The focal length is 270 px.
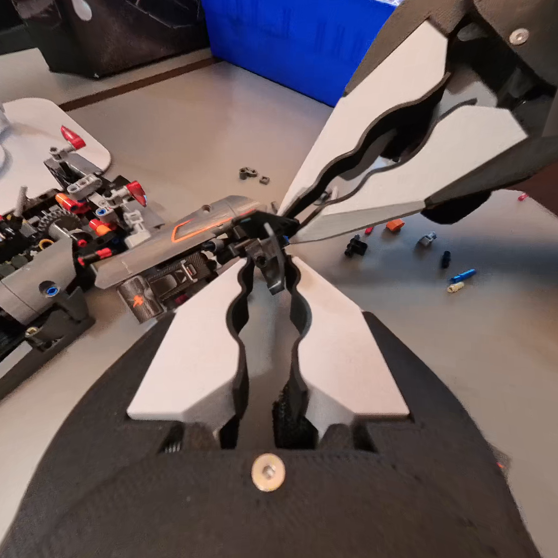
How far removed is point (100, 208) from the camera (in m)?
0.179

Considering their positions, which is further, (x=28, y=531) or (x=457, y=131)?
(x=457, y=131)

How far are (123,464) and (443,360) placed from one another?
195mm

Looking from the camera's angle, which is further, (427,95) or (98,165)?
(98,165)

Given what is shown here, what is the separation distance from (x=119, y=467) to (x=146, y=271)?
0.108 meters

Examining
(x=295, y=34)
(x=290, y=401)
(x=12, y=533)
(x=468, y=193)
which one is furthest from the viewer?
(x=295, y=34)

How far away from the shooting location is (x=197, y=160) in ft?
0.896

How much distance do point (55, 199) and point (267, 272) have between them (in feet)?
0.586

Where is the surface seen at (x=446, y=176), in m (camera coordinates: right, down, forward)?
(0.068, -0.042, 0.114)

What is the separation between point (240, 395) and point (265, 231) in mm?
83

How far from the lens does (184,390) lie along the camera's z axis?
2.60 inches

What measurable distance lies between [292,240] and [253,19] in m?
0.353

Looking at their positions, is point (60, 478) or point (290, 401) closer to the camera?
point (60, 478)

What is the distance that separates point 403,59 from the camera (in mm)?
119

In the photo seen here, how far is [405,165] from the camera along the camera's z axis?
11.8cm

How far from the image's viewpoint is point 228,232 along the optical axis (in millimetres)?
154

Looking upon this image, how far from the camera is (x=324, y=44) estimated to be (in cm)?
30.7

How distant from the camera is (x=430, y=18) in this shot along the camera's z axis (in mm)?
116

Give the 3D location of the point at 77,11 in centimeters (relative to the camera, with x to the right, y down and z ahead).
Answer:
(-14.6, -19.2, 19.4)

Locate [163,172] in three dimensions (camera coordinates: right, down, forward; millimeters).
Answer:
(-113, -102, 259)

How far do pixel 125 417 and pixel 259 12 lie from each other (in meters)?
0.435

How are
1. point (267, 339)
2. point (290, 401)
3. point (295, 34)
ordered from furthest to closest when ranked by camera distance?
point (295, 34) > point (267, 339) > point (290, 401)

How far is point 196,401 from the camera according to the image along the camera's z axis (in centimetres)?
6.3
